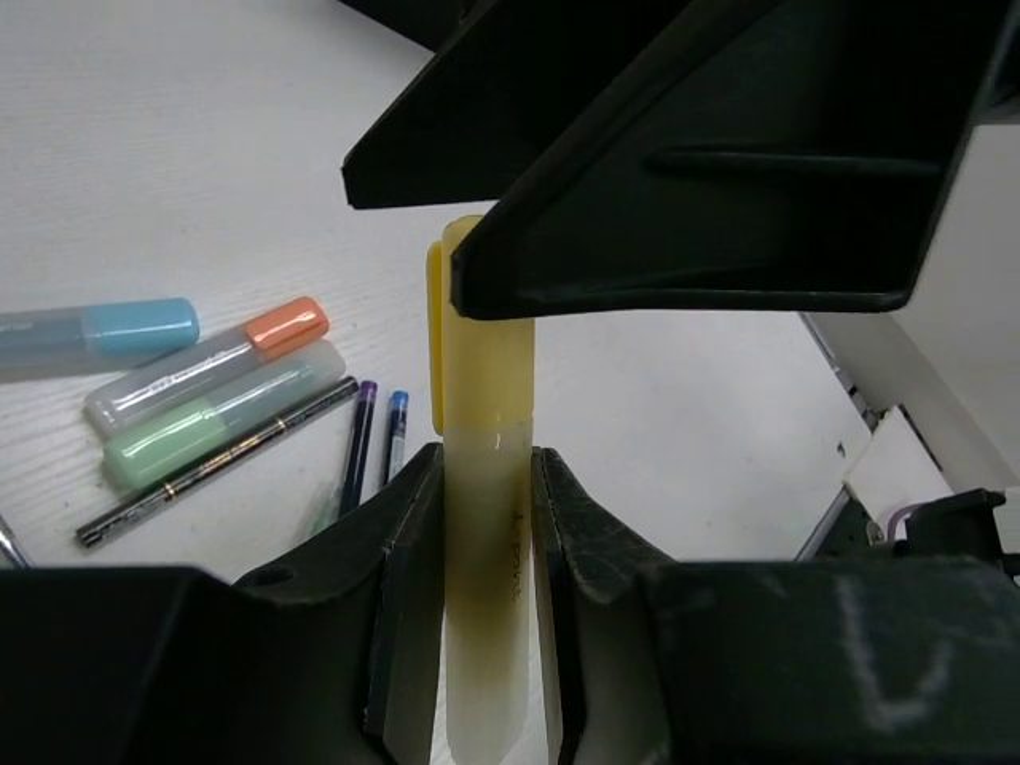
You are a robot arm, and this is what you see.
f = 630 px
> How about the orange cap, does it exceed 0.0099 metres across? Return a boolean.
true
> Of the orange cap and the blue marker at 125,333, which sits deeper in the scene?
orange cap
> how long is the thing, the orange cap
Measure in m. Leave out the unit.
0.040
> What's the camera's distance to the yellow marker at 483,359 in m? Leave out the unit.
0.122
